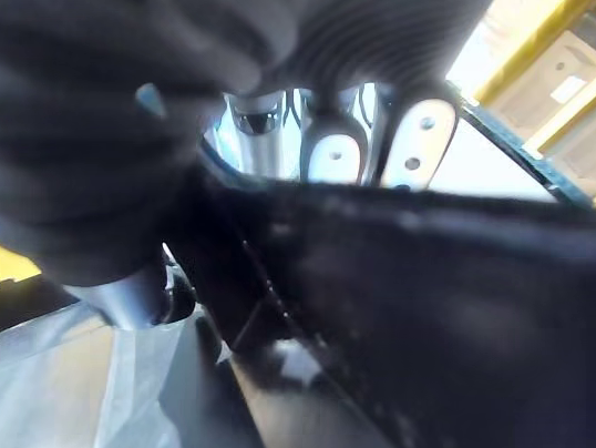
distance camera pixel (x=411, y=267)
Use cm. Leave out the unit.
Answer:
8
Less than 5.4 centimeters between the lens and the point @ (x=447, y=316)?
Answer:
nope
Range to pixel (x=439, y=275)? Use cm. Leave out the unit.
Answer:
7
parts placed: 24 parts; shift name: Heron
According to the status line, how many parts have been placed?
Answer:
24 parts
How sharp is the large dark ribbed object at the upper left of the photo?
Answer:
It is blurry.
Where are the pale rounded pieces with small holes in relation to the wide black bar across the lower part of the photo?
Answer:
The pale rounded pieces are just above the black bar in the view.
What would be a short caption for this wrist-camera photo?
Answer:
Blurry close-up of dark and metallic parts
